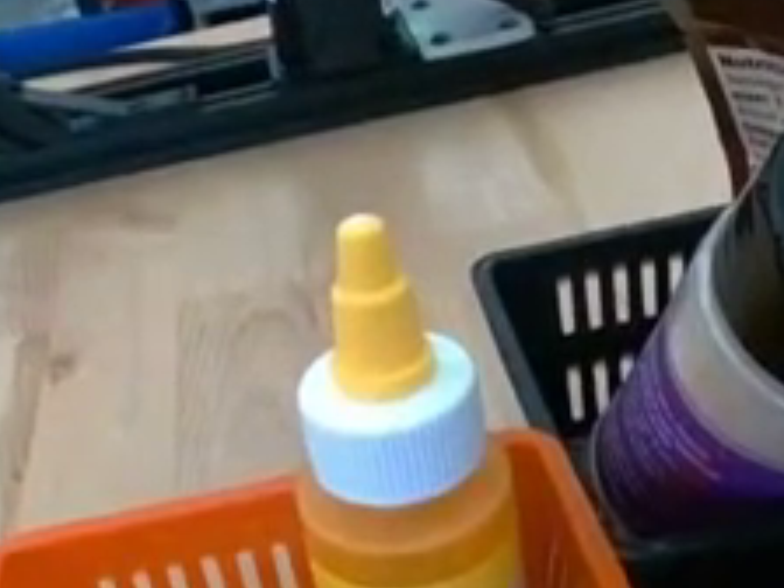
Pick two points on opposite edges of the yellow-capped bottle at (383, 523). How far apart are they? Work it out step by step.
Real size ≈ 3.3 cm
Edge pixels: (305, 539), (511, 498)
Size in pixels = √((511 - 305)² + (539 - 498)²) = 210 px
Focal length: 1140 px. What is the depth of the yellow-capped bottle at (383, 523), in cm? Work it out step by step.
Depth = focal length × real size / size in pixels = 1140 × 3.3 / 210 = 17.9 cm
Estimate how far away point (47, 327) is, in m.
0.41
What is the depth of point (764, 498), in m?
0.19
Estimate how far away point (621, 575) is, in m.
0.18
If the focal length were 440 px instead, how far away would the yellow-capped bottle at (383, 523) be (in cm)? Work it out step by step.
Depth = focal length × real size / size in pixels = 440 × 3.3 / 210 = 6.9 cm
